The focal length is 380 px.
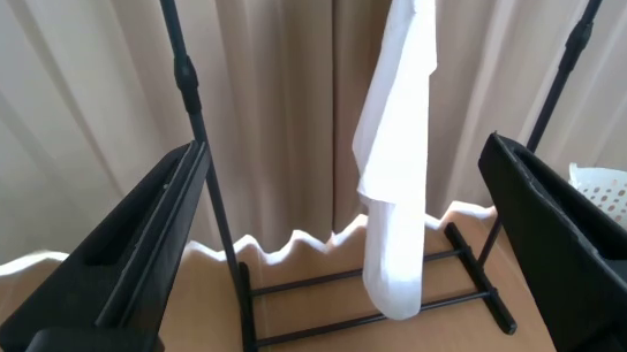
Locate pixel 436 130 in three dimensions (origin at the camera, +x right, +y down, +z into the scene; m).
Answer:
(0.380, -0.142, 1.164)

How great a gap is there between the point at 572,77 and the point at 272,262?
3.637ft

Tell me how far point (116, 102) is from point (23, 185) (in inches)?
16.12

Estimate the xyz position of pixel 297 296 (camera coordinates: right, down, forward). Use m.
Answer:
(-0.050, 0.385, 1.219)

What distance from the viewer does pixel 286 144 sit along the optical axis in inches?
42.52

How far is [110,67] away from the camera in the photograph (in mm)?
835

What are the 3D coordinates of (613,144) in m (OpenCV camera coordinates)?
(1.100, -0.116, 1.358)

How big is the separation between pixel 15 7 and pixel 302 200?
2.817ft

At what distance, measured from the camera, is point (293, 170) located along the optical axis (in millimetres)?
1160

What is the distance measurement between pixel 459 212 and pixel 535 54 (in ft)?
2.119

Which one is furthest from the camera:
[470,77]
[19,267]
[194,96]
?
[19,267]

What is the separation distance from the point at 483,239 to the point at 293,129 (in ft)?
2.682

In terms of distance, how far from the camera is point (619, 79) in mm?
1135

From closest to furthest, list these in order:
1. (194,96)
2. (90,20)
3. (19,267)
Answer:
(194,96)
(90,20)
(19,267)

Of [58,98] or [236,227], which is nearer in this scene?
[58,98]

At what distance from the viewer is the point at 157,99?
2.971 feet

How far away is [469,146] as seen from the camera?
50.11 inches

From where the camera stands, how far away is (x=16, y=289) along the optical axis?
1.309m

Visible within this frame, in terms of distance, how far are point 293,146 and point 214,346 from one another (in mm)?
627

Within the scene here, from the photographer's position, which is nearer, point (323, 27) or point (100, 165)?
point (323, 27)

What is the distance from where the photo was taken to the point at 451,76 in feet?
3.362

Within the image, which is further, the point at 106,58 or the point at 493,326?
the point at 493,326

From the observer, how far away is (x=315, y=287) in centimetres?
123.8
